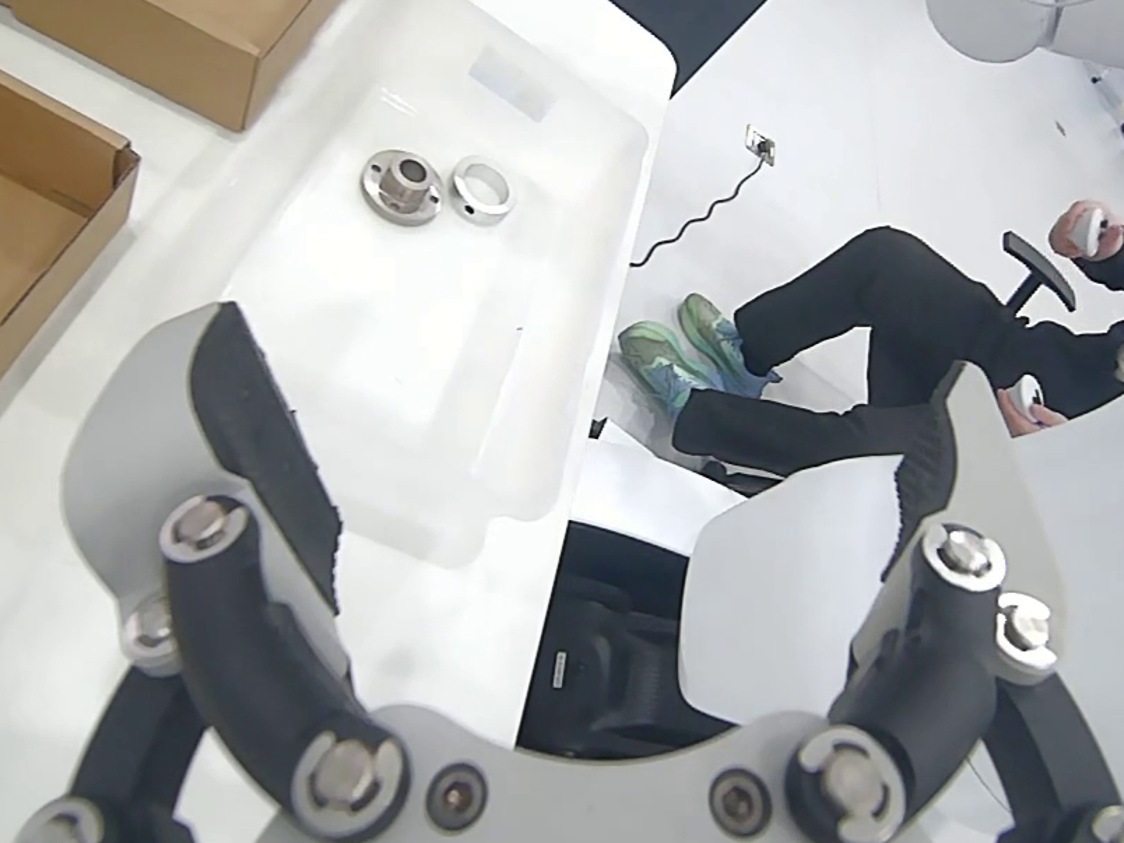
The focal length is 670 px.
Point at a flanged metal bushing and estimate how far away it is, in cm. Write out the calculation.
Position in the image: (400, 188)
Edge pixels: (401, 151), (401, 225)
Size in pixels = 225 − 151 = 74 px
Actual size ≈ 5.0 cm
Distance from the camera = focal length × actual size / size in pixels = 670 × 5.0 / 74 = 45.3 cm
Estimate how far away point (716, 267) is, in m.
1.80
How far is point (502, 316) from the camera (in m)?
0.46
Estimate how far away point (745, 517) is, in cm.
49.2
